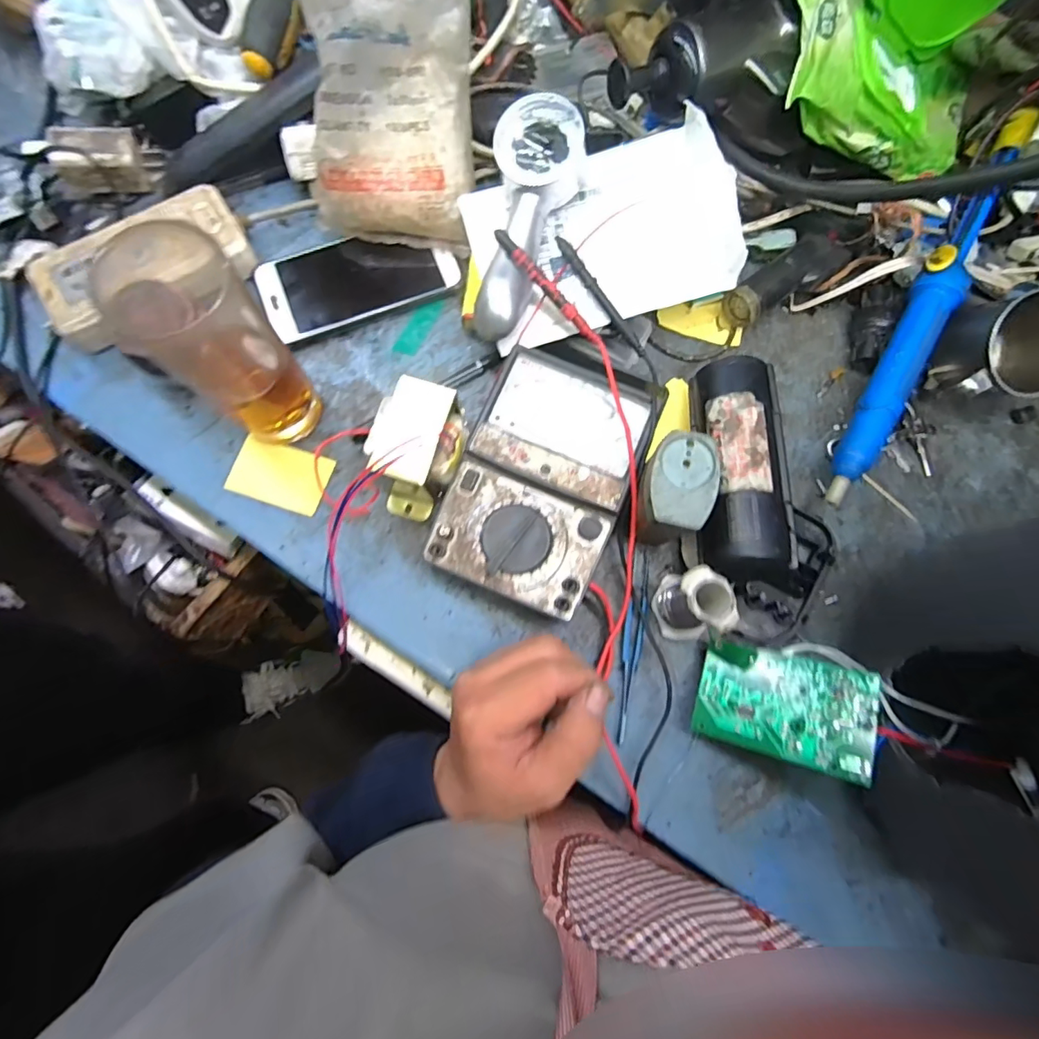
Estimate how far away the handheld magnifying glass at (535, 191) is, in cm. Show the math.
Endpoints: (531, 93), (502, 340)
Actual span ≈ 17.5 cm
Span in pixels = √((531 - 502)² + (340 - 93)²) = 249 px
Focal length ≈ 520 px
Distance from the camera = focal length · actual span / span in pixels = 520 · 17.5 / 249 = 36.5 cm
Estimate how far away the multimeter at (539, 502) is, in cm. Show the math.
Endpoints: (590, 369), (494, 593)
Actual span ≈ 17.1 cm
Span in pixels = √((590 - 494)² + (593 - 369)²) = 244 px
Distance from the camera = focal length · actual span / span in pixels = 520 · 17.1 / 244 = 36.4 cm
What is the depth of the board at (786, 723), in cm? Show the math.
Endpoints: (700, 675), (878, 731)
Actual span ≈ 11.3 cm
Span in pixels = √((878 - 700)² + (731 - 675)²) = 187 px
Distance from the camera = focal length · actual span / span in pixels = 520 · 11.3 / 187 = 31.4 cm
